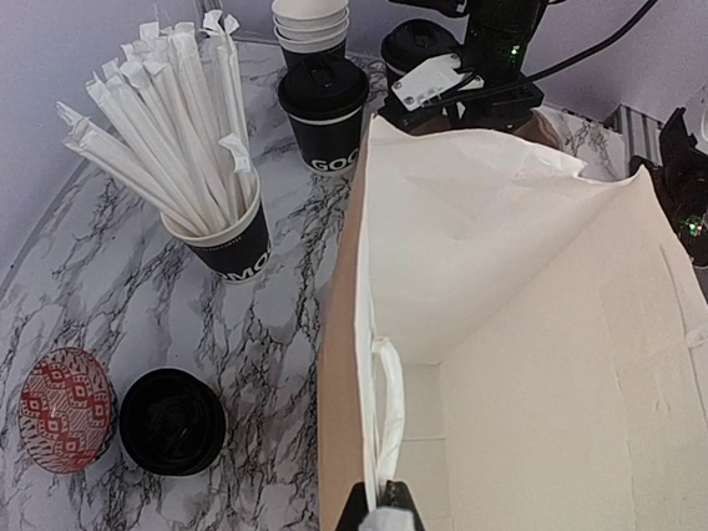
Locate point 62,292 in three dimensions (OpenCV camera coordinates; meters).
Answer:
(-0.346, 0.028, 0.418)

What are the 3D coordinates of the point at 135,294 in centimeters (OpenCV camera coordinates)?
(-23.6, 3.0, 41.2)

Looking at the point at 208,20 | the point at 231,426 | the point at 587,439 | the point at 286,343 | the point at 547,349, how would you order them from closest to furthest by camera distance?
the point at 587,439 < the point at 547,349 < the point at 208,20 < the point at 231,426 < the point at 286,343

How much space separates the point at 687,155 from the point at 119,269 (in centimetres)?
61.1

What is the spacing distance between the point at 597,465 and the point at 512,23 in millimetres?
319

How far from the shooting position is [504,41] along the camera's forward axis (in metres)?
0.305

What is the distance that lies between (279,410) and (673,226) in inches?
18.34

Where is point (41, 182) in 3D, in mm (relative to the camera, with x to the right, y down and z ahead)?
(-440, -120, 475)

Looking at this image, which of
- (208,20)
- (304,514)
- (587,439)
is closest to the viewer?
(587,439)

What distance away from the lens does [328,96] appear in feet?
1.200

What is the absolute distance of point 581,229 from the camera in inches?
6.70

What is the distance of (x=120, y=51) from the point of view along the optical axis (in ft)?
1.720

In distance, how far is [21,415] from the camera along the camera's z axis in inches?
11.77

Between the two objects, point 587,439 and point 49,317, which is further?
point 49,317

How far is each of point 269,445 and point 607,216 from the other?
31.3 centimetres

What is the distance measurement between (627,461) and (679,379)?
4.0 cm

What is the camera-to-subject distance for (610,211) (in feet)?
0.508

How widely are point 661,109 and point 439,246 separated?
59.2 cm

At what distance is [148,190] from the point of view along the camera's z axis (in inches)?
11.74

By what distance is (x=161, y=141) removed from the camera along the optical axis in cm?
29.2

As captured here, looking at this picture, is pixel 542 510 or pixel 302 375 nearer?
pixel 542 510

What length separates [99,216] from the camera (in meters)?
0.466

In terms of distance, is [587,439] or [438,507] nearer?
[587,439]
